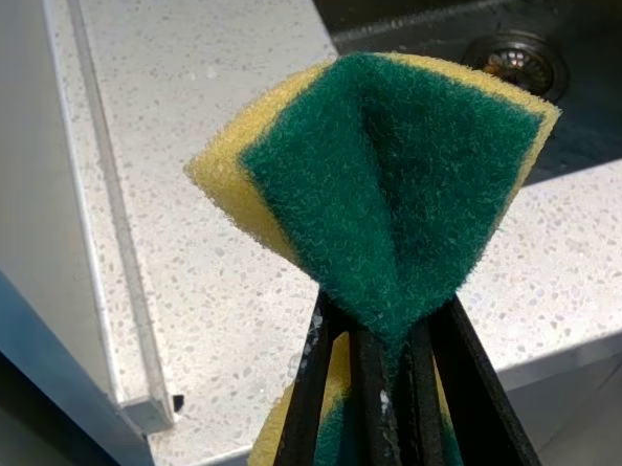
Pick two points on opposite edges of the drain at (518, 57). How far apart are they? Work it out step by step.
Real size ~ 11.0 cm
Endpoints: (476, 40), (567, 78)
Apparent size = sqrt((567 - 476)**2 + (78 - 40)**2) = 99 px
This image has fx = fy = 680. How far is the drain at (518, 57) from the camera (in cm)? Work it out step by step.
Depth = focal length * real size / apparent size = 680 * 11.0 / 99 = 75.6 cm
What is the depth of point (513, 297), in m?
0.36
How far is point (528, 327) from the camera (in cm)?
34.8
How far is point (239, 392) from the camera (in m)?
0.34
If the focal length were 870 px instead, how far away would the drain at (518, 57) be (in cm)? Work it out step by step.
Depth = focal length * real size / apparent size = 870 * 11.0 / 99 = 96.7 cm
